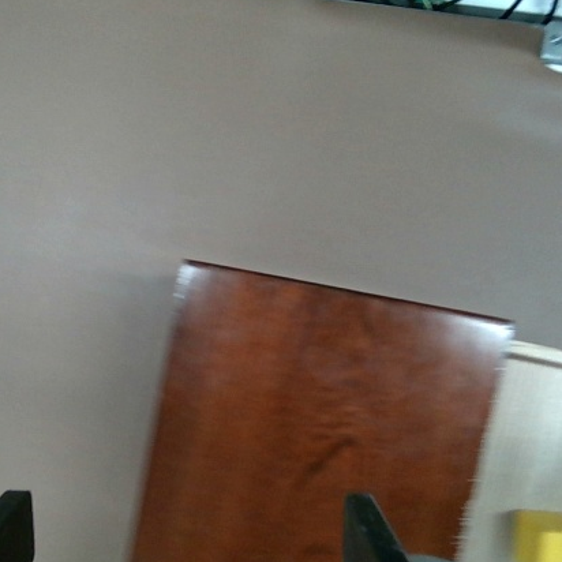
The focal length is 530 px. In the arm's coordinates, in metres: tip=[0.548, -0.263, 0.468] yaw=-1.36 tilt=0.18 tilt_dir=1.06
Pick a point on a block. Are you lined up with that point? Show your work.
Block: at (561, 550)
Spot straight below the gripper: (253, 407)
Error right in the image ≈ 0.242 m
Error up in the image ≈ -0.120 m
Image right, in the arm's axes = (cos(yaw), sin(yaw)) = (cos(-1.36), sin(-1.36)) = (0.209, -0.978)
Image up, in the arm's axes = (-sin(yaw), cos(yaw)) = (0.978, 0.209)
Move = error right · image right + error up · image up = 0.242 · (0.209, -0.978) + (-0.120) · (0.978, 0.209) = (-0.067, -0.262) m
New position = tip + move = (0.548, -0.263) + (-0.067, -0.262) = (0.481, -0.525) m
Distance to move = √((-0.067)² + (-0.262)²) = 0.270 m
Lined up (within 0.02 m)? 0.270 ≥ 0.02, so no
